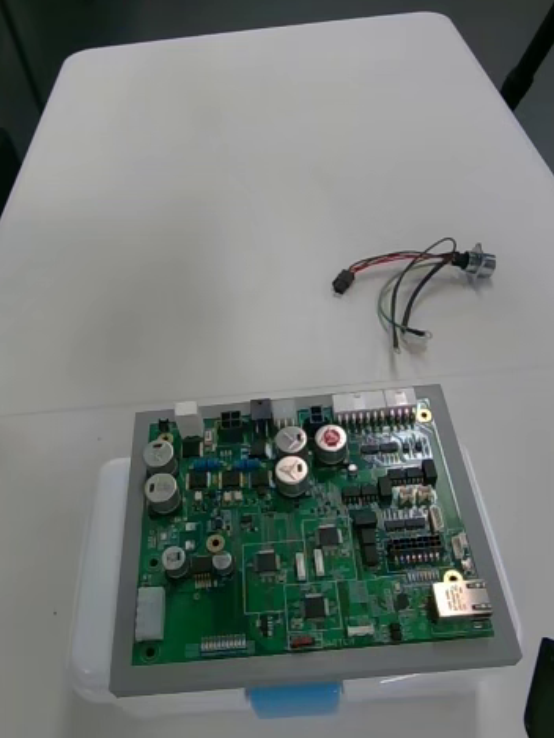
**Let me check the distance from the harness at <463, 260> to the surface at <302, 428>. (in mm) Digits only.**
371

**Is it the board at <306, 529> or the harness at <463, 260> that's closer to the camera?**
board

**The board at <306, 529> and the surface at <328, 140>: distance in mm? Digits only.**
670

